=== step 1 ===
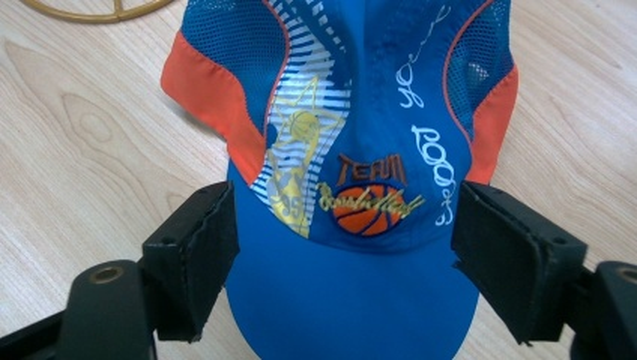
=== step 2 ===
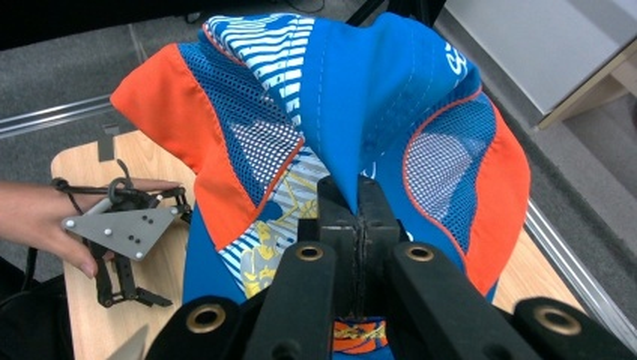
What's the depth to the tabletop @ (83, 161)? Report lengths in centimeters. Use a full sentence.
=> Measured from the camera, the tabletop @ (83, 161) is 46.3cm away.
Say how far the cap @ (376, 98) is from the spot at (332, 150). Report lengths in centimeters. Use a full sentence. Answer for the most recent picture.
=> As the crow flies, the cap @ (376, 98) to the spot at (332, 150) is 3.1cm.
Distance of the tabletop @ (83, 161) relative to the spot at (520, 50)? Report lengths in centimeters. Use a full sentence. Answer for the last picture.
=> The distance of the spot at (520, 50) from the tabletop @ (83, 161) is about 155.2cm.
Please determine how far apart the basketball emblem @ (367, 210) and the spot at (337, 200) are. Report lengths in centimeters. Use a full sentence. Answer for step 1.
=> A string stretched from the basketball emblem @ (367, 210) to the spot at (337, 200) would measure 1.3cm.
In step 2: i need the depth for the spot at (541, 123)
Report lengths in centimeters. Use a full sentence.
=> Looking through the camera, the spot at (541, 123) is about 137.0cm away.
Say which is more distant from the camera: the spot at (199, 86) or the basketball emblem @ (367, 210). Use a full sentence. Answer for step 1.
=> Given the spot at (199, 86) and the basketball emblem @ (367, 210), the farther one from the lens is the spot at (199, 86).
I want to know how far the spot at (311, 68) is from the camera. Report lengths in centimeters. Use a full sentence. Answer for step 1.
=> The picture puts the spot at (311, 68) at a depth of 13.5cm.
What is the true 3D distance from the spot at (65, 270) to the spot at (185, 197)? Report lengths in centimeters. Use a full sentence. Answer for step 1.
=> A straight line from the spot at (65, 270) to the spot at (185, 197) would be 7.5cm long.
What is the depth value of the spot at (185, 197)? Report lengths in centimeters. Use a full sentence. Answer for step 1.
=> The distance between the lens and the spot at (185, 197) is 19.3cm.
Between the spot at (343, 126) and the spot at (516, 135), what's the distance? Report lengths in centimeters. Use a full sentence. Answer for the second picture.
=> The straight-line distance between the spot at (343, 126) and the spot at (516, 135) is 154.0cm.
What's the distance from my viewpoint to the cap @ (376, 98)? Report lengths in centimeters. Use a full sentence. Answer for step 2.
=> Relative to the camera, the cap @ (376, 98) sits at a depth of 11.0cm.
